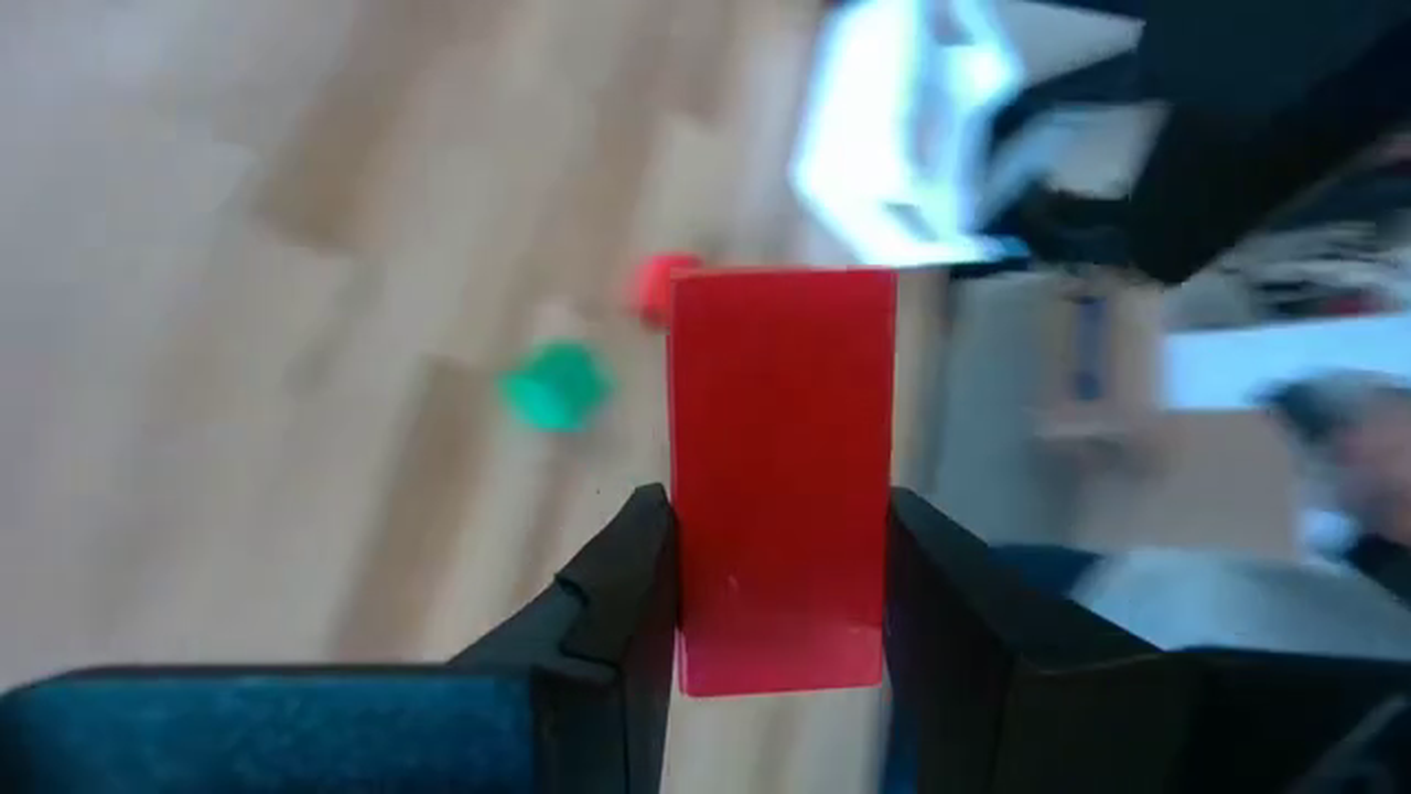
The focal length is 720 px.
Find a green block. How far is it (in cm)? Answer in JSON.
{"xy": [556, 387], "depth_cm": 31.3}
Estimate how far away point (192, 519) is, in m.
0.24
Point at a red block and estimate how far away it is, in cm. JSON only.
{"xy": [781, 349], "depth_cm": 9.2}
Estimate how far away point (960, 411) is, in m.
2.58
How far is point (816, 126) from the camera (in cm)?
50.7
